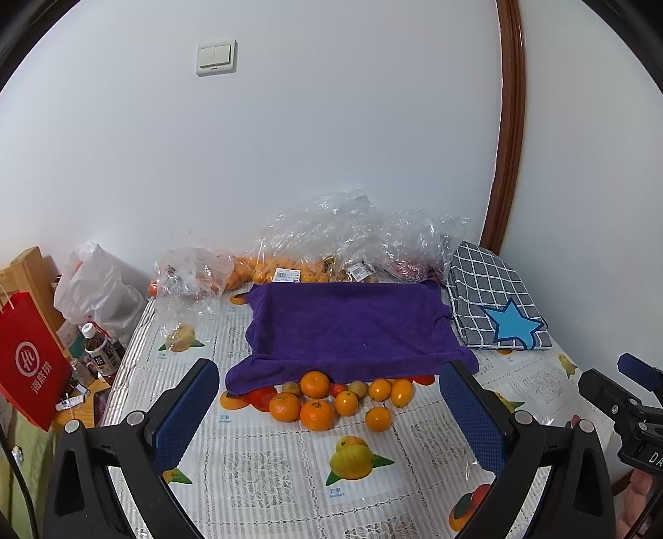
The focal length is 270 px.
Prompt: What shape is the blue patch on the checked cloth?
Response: A five-pointed star.

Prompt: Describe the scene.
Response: Two black grippers with blue pads reach over a table covered with a fruit-print cloth. A purple cloth lies in the middle with orange fruits in front of it, and clear plastic bags and a checked cloth sit behind. A red bag, a white plastic bag and a bottle are on the left, against a pale wall with a light switch.

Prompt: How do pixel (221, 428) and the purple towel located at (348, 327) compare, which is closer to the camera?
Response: Pixel (221, 428).

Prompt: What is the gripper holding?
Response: The grippers aren't holding anything.

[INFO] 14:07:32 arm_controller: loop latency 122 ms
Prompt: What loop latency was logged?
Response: The logged loop latency was 122 ms.

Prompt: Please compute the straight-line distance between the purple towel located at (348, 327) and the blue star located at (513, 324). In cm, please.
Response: 36.1 centimetres.

